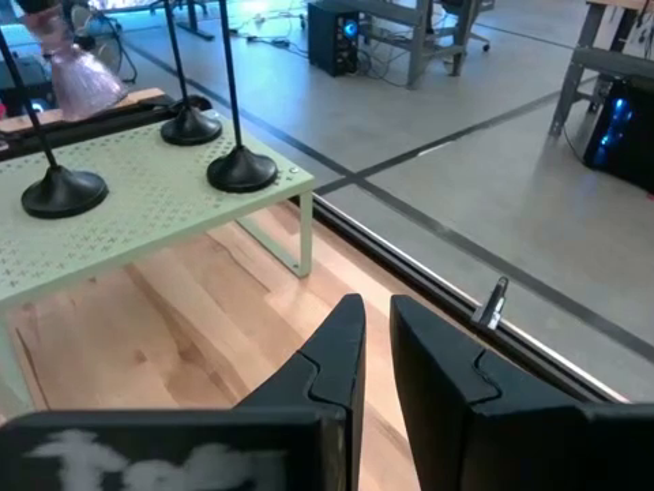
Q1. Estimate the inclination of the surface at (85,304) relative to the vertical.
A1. 90°

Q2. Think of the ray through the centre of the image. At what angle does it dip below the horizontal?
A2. 40°

